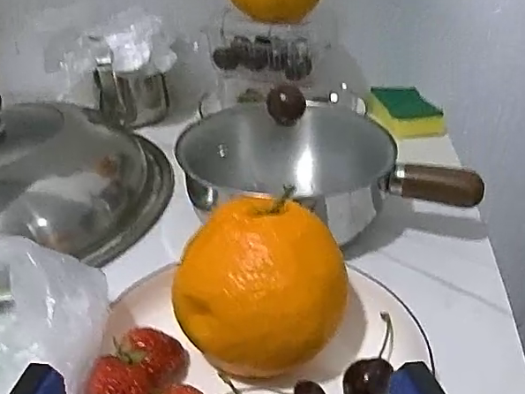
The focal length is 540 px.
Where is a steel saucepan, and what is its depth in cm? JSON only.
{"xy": [333, 158], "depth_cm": 42.5}
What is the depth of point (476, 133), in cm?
64.1
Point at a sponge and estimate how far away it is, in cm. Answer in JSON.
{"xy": [398, 109], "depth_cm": 57.4}
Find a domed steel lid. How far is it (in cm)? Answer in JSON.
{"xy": [49, 174], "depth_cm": 41.3}
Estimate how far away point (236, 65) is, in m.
0.535
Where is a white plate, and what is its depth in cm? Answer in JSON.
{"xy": [143, 306], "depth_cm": 32.5}
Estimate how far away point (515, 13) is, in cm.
54.8
